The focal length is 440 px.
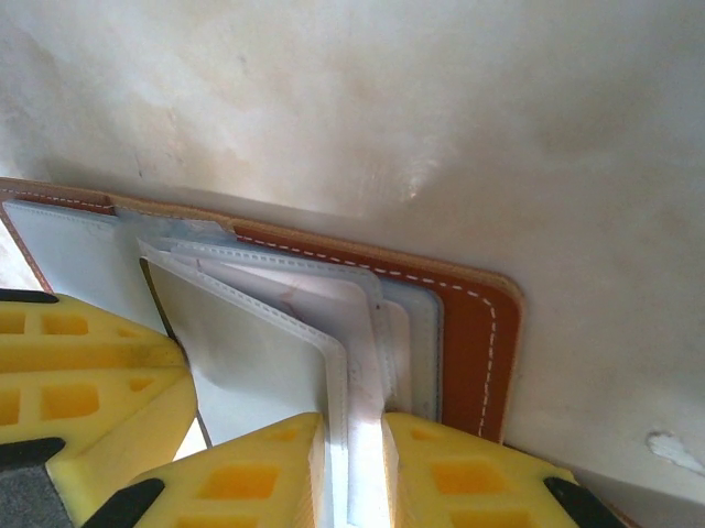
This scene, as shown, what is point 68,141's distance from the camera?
0.112 m

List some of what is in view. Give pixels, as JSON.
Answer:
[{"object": "clear sleeve", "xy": [259, 364]}]

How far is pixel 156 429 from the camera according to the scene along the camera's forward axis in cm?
9.7

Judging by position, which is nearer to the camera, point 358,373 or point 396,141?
point 396,141

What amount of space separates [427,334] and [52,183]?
0.124 metres

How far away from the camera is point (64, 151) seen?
0.383ft

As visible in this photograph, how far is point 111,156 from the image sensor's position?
106 mm

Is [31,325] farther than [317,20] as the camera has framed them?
Yes

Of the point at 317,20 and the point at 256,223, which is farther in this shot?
the point at 256,223

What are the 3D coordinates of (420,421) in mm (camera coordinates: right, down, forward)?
(13, 29, 82)

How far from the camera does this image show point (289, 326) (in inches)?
3.45

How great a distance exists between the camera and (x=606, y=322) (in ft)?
0.204

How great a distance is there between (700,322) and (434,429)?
0.045m

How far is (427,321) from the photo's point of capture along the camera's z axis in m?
0.073

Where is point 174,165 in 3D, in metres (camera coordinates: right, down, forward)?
(-0.039, -0.023, 0.095)

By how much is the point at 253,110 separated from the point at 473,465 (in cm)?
7.0

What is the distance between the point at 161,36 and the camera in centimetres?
7.7

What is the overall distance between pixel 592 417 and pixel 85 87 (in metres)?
0.123
